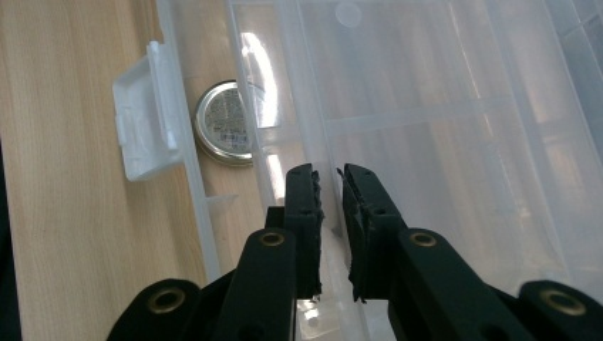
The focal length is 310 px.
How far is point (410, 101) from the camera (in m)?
0.196
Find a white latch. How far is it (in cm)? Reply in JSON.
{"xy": [144, 121], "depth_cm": 19.0}
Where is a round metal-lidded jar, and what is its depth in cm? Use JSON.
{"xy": [222, 132], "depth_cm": 23.9}
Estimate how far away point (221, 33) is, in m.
0.284
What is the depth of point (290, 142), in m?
0.175
